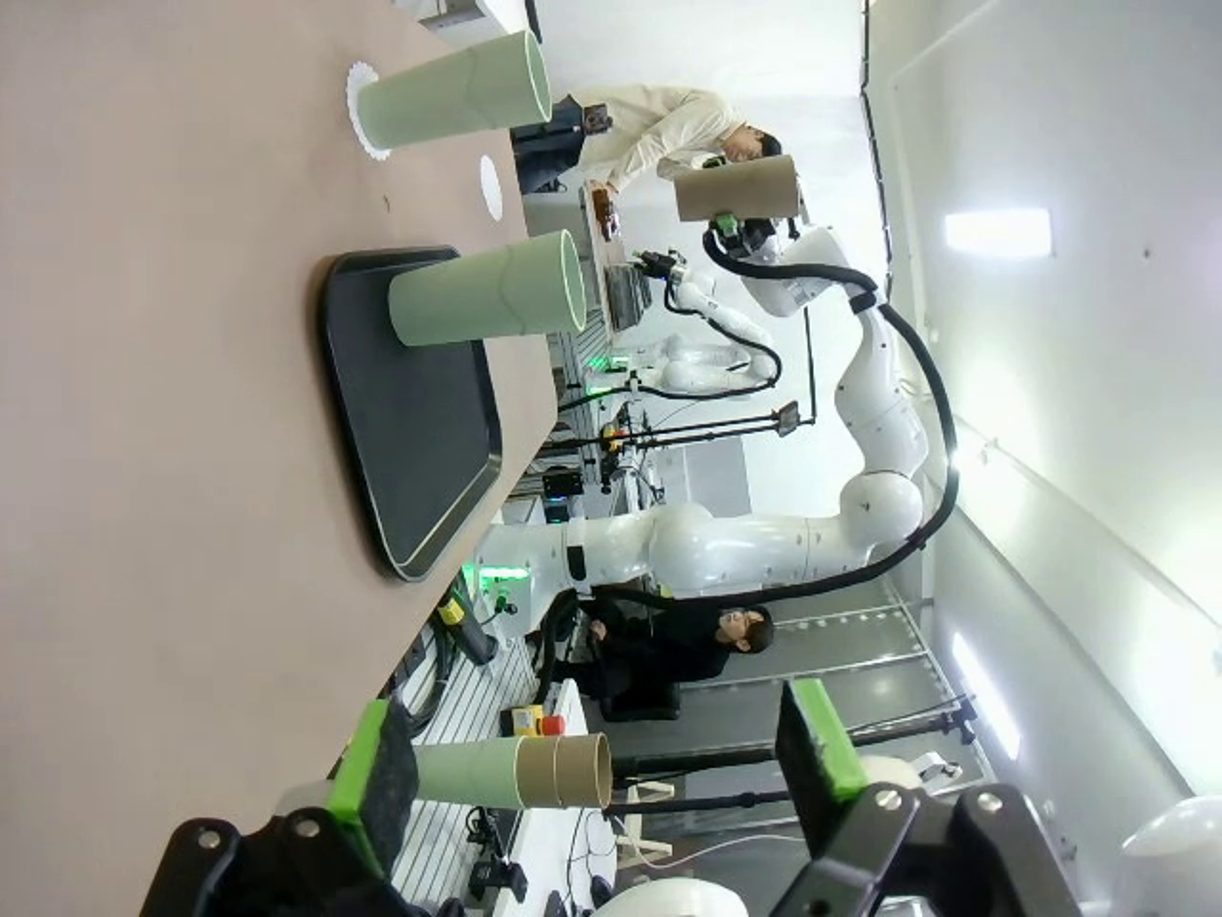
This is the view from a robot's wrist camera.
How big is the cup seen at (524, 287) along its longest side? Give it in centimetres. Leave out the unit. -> 16.9
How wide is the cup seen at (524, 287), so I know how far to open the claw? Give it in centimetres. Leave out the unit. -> 6.8
